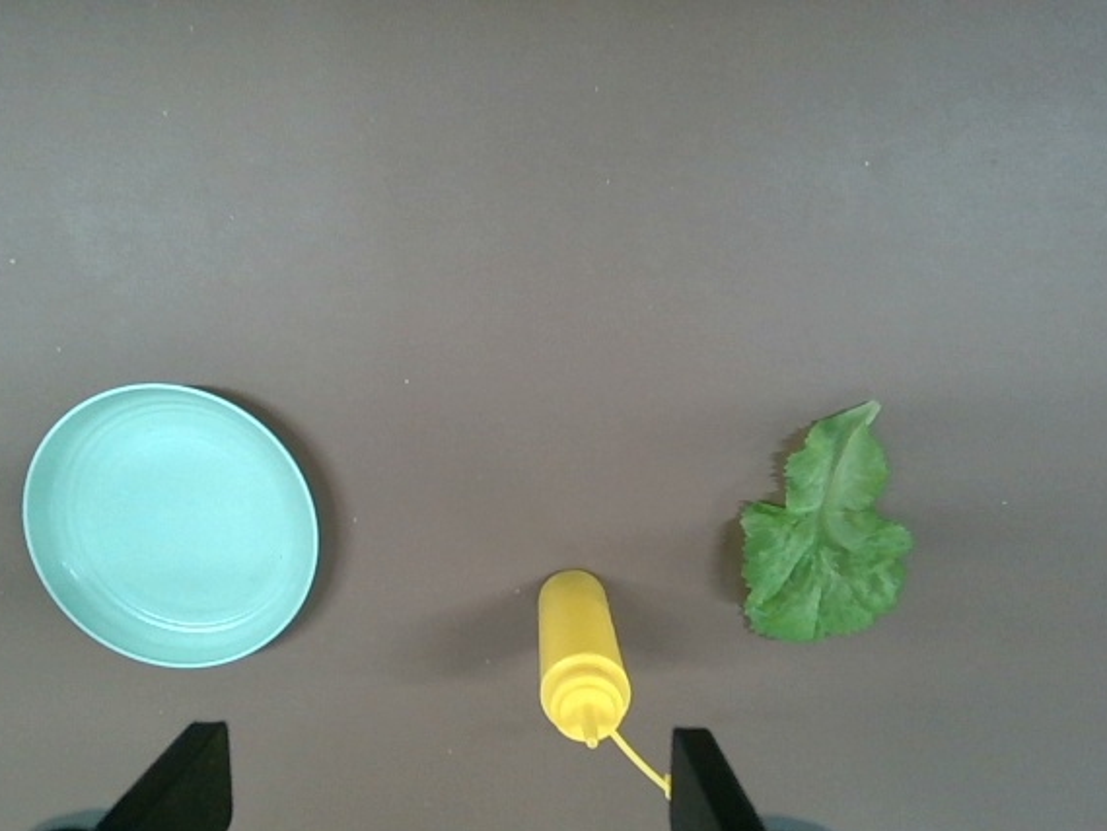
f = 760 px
Sorting the yellow bottle near [586, 691] and the green lettuce leaf by pixel row counted from the top, largest first, which ends up first in the list: the yellow bottle near [586, 691] or the green lettuce leaf?
a: the green lettuce leaf b: the yellow bottle
-> b
Suppose a robot must pull the mint-green plate near [166, 506], not push it, so it ends up further off-centre in the image. Which side of the mint-green plate near [166, 506] should the gripper hold, right or left?
a: left b: right
-> a
If the green lettuce leaf tows the yellow bottle near [586, 691] behind it, which way is the pair heading in the image, left or right?
a: left b: right
-> b
For the quickest grab of the mint-green plate near [166, 506], should the gripper parked at the left or right edge of the picture be used?
a: right b: left
-> b
If the camera had to face away from the green lettuce leaf, which way would it rotate, right or left?
a: right b: left
-> b
